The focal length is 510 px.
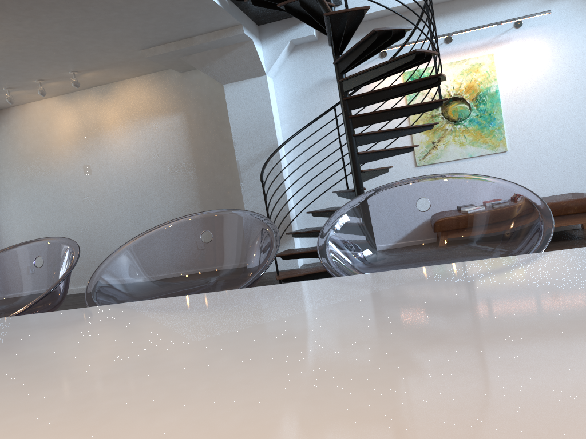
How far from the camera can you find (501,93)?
20.3ft

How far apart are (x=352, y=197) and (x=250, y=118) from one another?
6.58 ft

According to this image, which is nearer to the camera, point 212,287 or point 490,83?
point 212,287

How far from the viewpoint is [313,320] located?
2.24 ft

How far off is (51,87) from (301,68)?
3494 millimetres

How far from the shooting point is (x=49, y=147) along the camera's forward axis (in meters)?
7.71

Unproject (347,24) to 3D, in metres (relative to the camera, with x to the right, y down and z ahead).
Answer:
(0.48, -1.73, 4.50)

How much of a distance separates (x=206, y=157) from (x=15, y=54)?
2.59 metres

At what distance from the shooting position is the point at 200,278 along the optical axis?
5.02 ft

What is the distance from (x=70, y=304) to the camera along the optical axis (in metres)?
6.85

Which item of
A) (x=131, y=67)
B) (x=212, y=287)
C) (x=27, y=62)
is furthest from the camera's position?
(x=131, y=67)

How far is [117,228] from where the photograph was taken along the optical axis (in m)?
7.58

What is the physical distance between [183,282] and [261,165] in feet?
17.1

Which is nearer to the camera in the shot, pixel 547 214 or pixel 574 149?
pixel 547 214

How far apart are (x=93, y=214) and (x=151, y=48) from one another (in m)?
2.85

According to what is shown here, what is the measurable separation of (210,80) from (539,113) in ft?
14.0

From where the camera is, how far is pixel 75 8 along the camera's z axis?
462 cm

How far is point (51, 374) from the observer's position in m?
0.64

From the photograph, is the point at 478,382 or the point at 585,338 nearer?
the point at 478,382

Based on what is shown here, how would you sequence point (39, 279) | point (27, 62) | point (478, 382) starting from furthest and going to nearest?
1. point (27, 62)
2. point (39, 279)
3. point (478, 382)

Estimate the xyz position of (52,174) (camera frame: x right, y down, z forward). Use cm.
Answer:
(-366, -69, 774)

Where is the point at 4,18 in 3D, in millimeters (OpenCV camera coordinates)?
(-2599, -1820, 4578)

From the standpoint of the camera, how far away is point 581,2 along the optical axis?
19.3 ft
